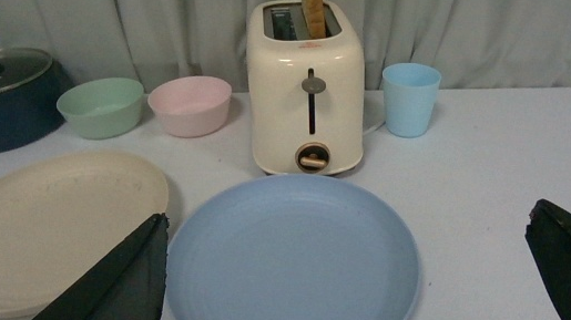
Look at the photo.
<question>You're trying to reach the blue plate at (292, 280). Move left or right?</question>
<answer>left</answer>
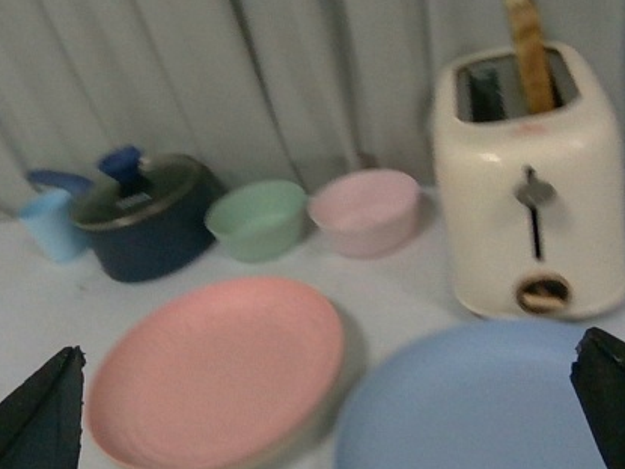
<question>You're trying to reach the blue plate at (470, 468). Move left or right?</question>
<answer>right</answer>
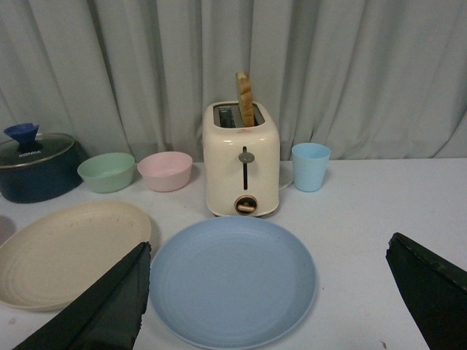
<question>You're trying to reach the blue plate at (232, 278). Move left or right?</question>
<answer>left</answer>
